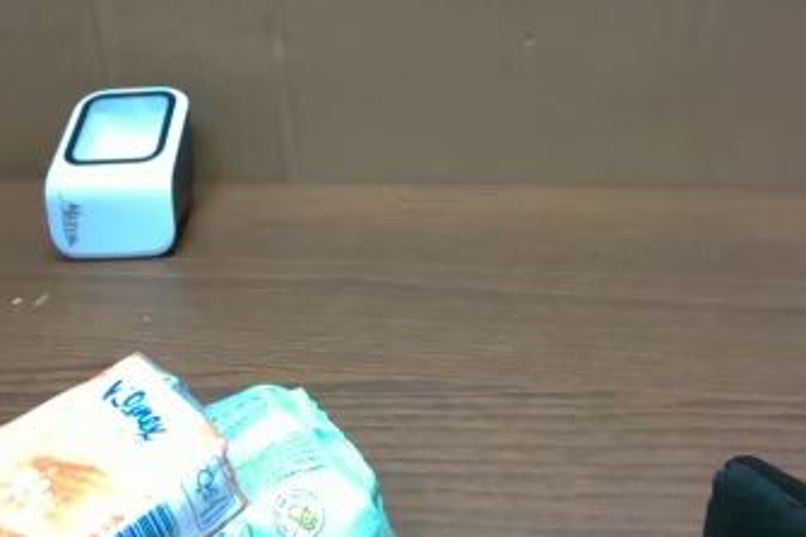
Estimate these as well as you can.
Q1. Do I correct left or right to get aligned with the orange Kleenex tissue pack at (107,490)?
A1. Left.

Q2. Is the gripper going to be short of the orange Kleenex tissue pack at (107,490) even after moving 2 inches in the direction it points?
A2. Yep.

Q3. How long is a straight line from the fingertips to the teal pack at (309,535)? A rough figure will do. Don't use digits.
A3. Four inches.

